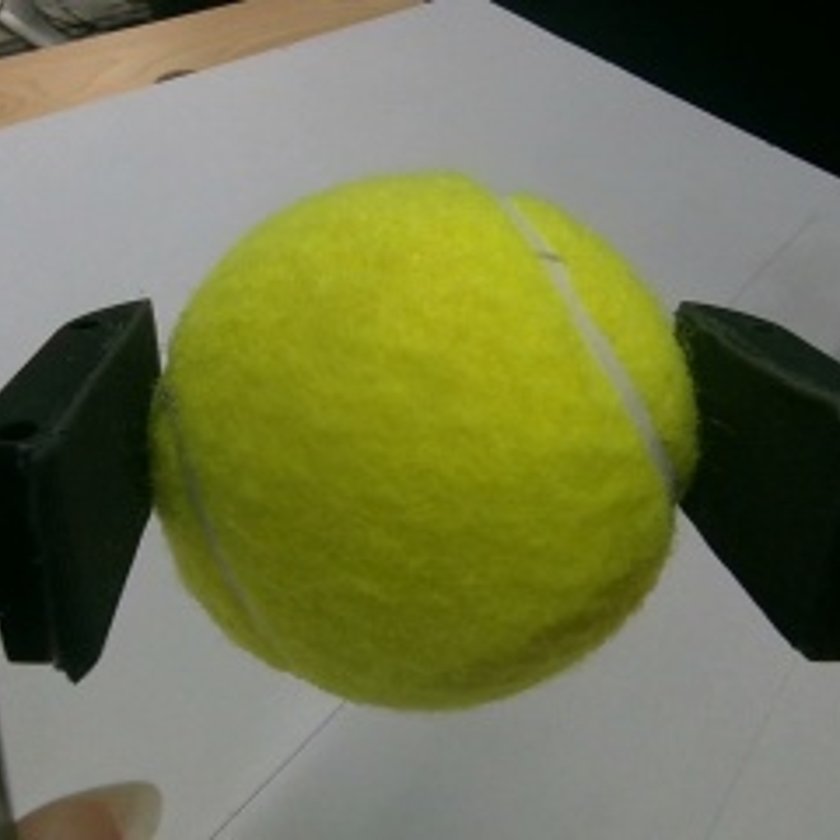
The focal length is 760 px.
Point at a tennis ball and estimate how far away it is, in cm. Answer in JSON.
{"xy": [421, 407], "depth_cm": 7.7}
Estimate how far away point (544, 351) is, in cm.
8.0
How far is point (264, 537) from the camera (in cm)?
8.5
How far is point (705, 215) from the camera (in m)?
0.415
